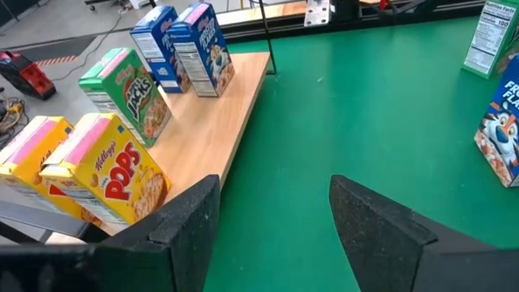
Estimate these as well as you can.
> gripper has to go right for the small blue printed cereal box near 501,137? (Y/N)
Y
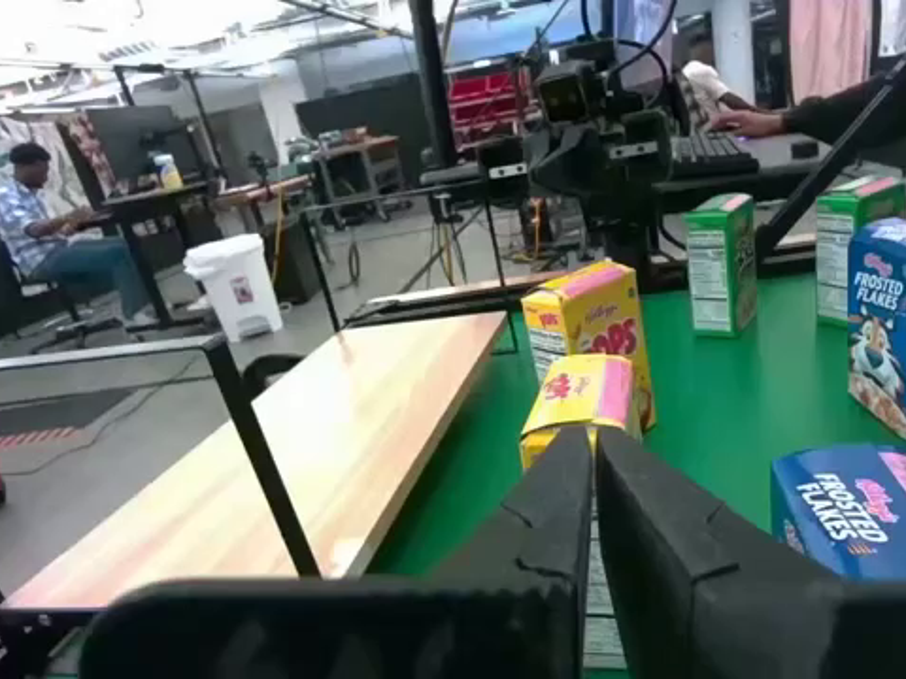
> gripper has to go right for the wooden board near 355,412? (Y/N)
N
